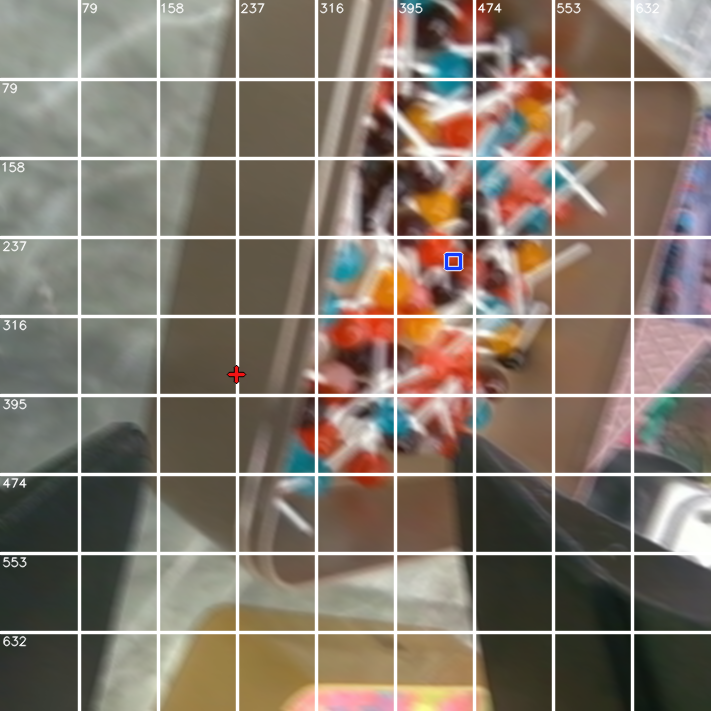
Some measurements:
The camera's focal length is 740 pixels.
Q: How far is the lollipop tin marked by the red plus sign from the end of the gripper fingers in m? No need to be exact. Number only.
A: 0.04
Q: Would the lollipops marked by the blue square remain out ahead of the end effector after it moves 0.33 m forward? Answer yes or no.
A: No.
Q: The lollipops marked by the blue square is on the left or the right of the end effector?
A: right
